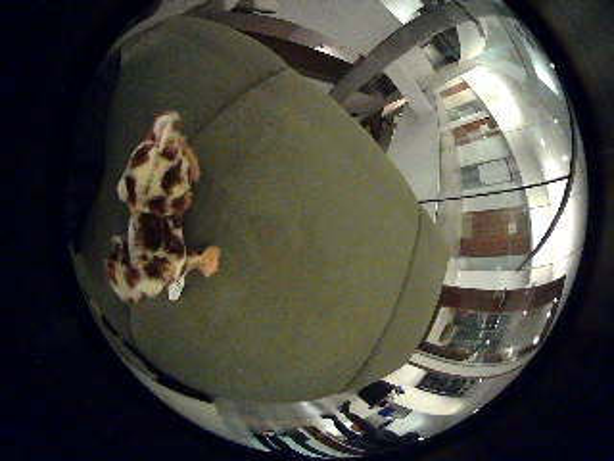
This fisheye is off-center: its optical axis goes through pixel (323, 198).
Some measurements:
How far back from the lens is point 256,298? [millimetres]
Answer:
Around 159 mm
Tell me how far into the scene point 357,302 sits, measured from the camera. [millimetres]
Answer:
Around 252 mm
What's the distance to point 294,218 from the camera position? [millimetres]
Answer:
Around 207 mm
